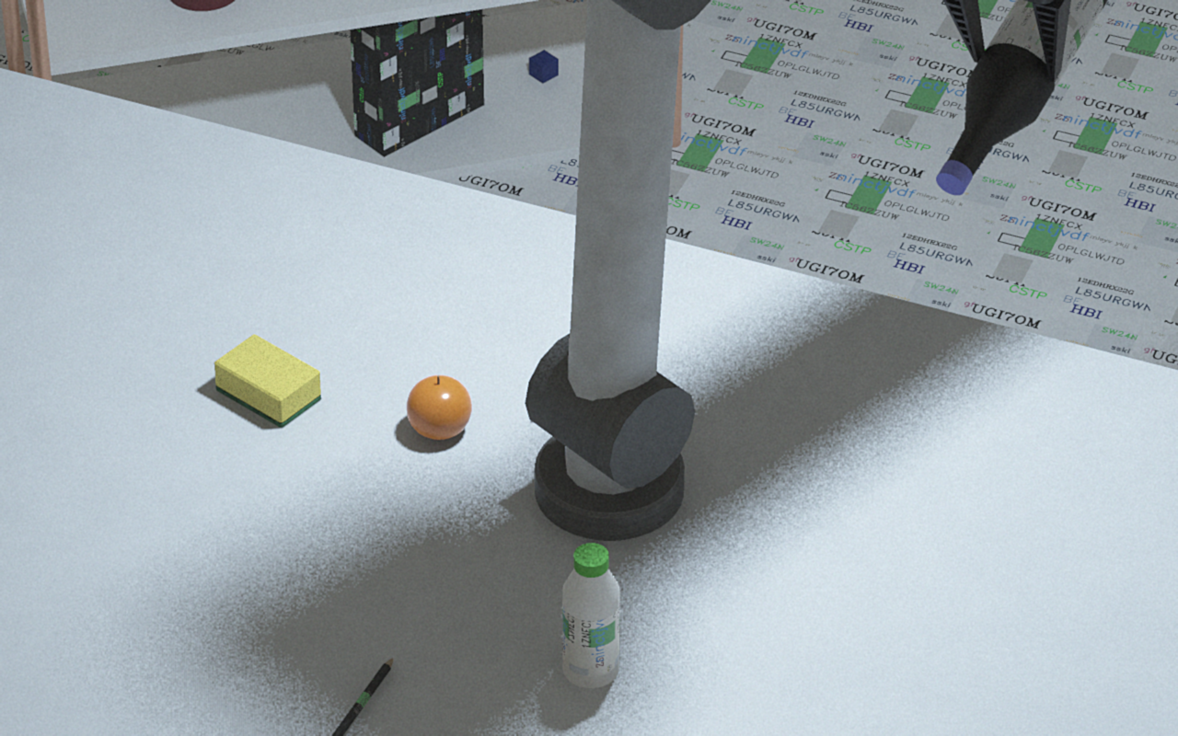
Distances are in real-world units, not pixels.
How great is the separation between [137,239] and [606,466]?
2.130ft

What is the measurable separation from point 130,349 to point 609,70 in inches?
28.04

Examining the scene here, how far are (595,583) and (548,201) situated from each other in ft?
5.423

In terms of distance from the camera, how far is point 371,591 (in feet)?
12.234

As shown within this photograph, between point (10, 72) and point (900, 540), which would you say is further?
point (10, 72)

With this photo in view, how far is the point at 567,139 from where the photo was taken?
524.0 cm

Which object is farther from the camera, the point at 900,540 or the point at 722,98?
the point at 722,98

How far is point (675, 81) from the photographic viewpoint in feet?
11.570

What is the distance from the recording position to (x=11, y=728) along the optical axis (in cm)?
359.7

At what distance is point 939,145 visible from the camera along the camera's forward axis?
525.9 cm

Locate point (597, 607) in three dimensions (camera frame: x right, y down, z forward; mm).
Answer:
(8, 206, 3574)

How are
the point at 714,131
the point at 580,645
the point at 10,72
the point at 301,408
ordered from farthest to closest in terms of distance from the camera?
the point at 714,131 > the point at 10,72 > the point at 301,408 > the point at 580,645

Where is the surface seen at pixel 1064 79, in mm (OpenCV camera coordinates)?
(615, -373, 5367)

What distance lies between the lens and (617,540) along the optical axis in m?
3.777

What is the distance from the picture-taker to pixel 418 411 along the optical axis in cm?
385.4

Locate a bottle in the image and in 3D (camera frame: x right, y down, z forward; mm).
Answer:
[591, 619], at (2, 217, 3581)

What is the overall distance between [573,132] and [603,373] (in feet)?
5.225

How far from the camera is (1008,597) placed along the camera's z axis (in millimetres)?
3724
